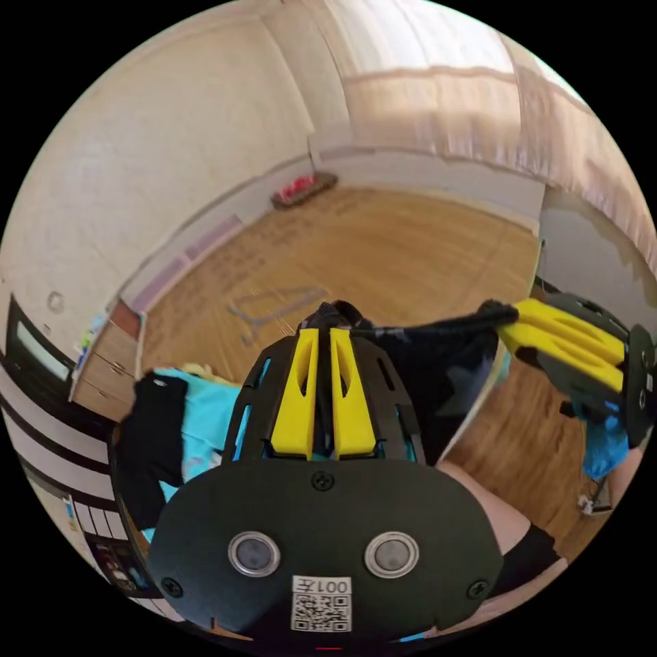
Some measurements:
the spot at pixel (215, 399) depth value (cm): 43.8
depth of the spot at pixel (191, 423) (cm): 37.1
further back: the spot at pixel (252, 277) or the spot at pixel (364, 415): spot at pixel (252, 277)
